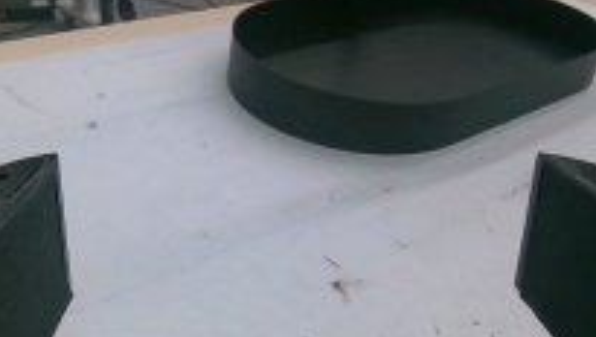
Query: What's the range from the camera to the surface at (332, 289)? No need to be exact.
Result: Approx. 24 cm.
Query: Tell me the distance from the camera to the surface at (501, 178). No need to be exact.
Result: Approx. 33 cm.
Query: Work out whether the surface at (425, 175) or the tray seen at (414, 56) is the more distant one.
Result: The tray seen at (414, 56).
